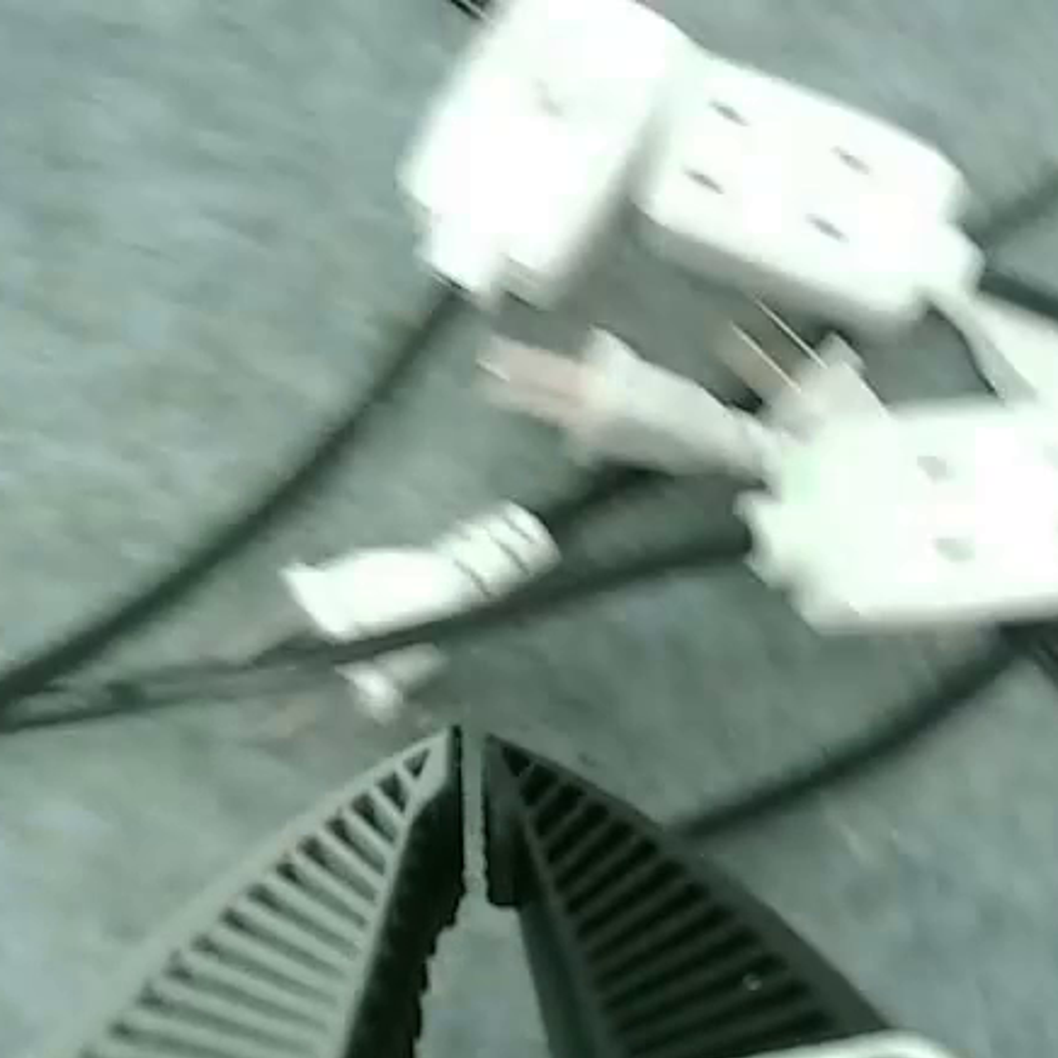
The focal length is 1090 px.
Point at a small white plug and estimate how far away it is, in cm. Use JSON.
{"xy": [617, 406], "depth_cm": 16.8}
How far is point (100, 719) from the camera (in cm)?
16.3
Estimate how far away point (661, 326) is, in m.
0.20
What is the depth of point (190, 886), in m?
0.16
